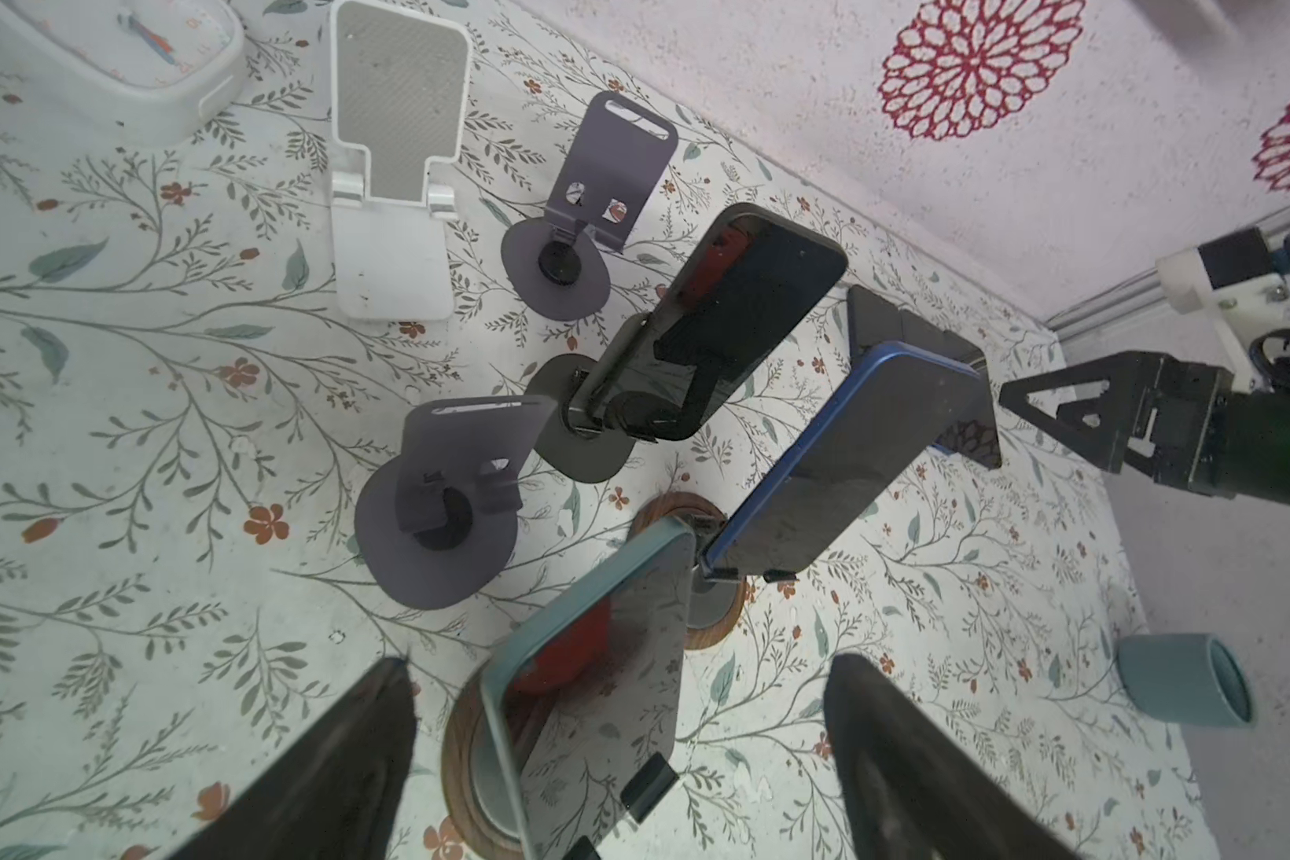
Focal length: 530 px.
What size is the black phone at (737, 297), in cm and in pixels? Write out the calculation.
Real size ~ 14.1 cm
Edges: (629, 434), (797, 224)
Size in pixels = sqrt((797 - 629)**2 + (434 - 224)**2) = 269 px
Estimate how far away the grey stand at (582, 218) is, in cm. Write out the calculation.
Real size ~ 13.9 cm
Edges: (532, 308), (645, 109)
Size in pixels = sqrt((645 - 532)**2 + (308 - 109)**2) = 229 px
Depth = focal length * real size / size in pixels = 530 * 13.9 / 229 = 32.2 cm
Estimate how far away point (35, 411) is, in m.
0.230
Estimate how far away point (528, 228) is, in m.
0.381
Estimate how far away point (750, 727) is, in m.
0.322
